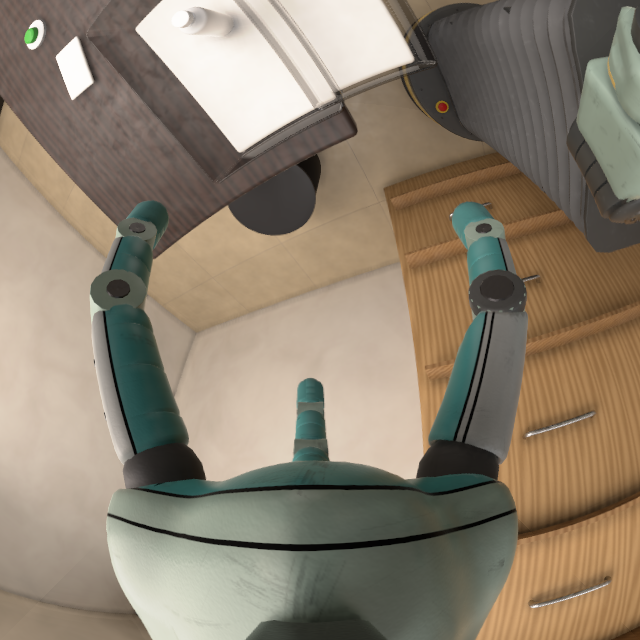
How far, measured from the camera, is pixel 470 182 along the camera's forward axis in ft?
2.945

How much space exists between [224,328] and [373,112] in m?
1.849

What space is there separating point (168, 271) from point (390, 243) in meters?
1.522

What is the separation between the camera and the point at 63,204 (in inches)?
49.54

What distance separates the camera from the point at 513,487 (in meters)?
0.367

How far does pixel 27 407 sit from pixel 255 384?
1.529 m

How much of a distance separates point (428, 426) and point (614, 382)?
1.466 feet

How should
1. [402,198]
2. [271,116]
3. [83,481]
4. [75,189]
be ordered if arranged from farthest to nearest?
[75,189] → [83,481] → [402,198] → [271,116]

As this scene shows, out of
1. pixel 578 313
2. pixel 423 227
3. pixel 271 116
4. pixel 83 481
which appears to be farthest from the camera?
pixel 83 481

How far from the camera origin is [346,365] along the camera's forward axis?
4.455 ft

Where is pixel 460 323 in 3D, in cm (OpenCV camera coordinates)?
(35.3, 0.9, 63.8)

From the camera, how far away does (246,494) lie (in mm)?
27

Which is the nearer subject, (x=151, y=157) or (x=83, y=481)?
(x=151, y=157)

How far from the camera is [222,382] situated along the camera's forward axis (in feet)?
5.840

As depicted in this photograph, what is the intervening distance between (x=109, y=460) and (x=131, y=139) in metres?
1.932

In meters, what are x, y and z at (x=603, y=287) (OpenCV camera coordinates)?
(0.723, -0.083, 0.440)

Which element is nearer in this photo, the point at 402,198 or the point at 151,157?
the point at 151,157

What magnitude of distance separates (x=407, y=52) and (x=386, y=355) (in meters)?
1.173

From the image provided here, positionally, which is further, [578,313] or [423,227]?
[423,227]

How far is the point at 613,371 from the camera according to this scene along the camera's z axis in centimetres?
34.7

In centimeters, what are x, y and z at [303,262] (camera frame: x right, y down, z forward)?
(-10.0, -34.9, 165.9)

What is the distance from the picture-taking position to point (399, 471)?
3.042 feet

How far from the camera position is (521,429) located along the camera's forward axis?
423 millimetres
